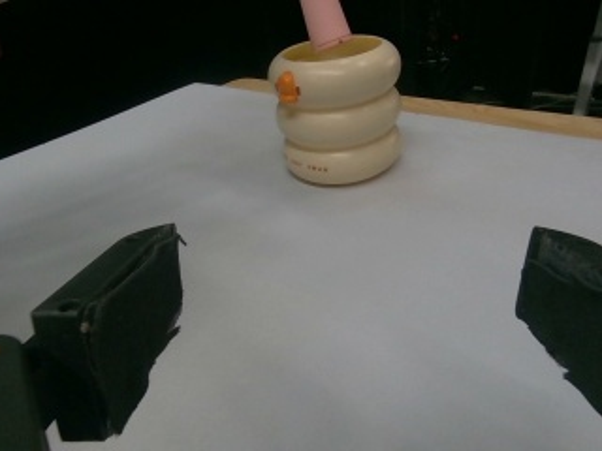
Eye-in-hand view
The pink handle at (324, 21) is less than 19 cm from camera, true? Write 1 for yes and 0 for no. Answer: 0
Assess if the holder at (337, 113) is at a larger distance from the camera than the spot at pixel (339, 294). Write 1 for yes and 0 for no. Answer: 1
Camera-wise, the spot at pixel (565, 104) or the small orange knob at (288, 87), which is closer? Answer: the small orange knob at (288, 87)
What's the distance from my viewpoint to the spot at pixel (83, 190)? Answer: ~40.3 cm
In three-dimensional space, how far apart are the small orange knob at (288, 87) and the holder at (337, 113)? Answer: ~4.0 cm
